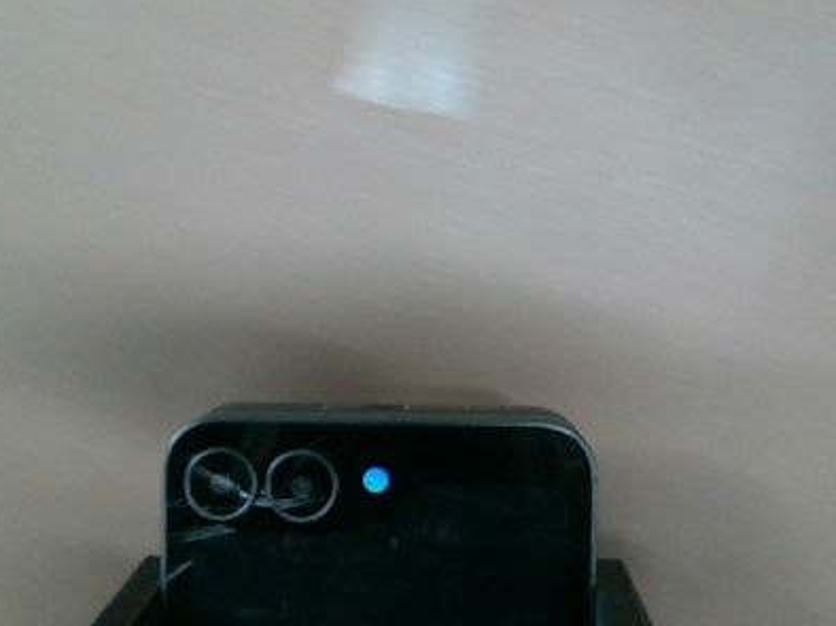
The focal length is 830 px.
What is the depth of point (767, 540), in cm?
18.6
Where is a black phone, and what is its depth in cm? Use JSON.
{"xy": [378, 567], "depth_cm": 13.3}
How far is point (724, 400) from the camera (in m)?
0.184
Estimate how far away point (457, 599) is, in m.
0.133
